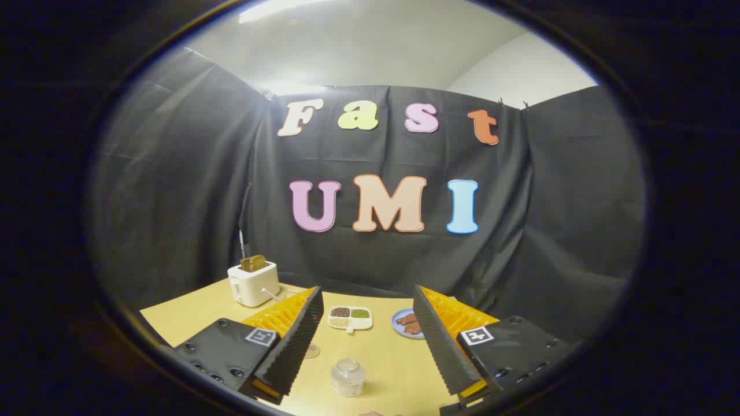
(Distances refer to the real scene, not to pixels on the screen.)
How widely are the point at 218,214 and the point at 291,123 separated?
2.575ft

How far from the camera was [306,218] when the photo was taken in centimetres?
94.6

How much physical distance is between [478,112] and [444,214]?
742mm

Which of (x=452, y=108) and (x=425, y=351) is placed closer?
(x=425, y=351)

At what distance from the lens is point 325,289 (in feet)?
3.036

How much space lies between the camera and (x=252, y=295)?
524 mm

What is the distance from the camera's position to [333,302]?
67.8 cm

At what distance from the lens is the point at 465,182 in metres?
0.815

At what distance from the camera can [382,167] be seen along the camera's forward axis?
0.900 meters

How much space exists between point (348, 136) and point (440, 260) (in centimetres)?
86.4

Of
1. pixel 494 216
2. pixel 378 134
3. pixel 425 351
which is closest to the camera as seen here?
pixel 425 351

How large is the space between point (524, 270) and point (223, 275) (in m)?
1.644

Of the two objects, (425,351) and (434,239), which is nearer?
(425,351)

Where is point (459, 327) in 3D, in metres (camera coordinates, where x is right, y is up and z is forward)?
(0.046, -0.070, 0.078)

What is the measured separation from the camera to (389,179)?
2.926ft

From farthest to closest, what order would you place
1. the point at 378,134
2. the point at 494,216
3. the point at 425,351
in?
the point at 378,134
the point at 494,216
the point at 425,351

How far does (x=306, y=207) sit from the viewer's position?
950 millimetres

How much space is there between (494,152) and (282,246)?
1290 millimetres

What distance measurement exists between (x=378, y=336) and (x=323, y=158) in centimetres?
95.9

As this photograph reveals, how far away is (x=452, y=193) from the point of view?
2.732ft

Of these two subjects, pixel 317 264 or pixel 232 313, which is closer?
pixel 232 313

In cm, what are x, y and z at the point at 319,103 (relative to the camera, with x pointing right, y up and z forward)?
(-35.7, 82.6, 98.4)

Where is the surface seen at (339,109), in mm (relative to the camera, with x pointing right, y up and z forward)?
(-212, 732, 963)
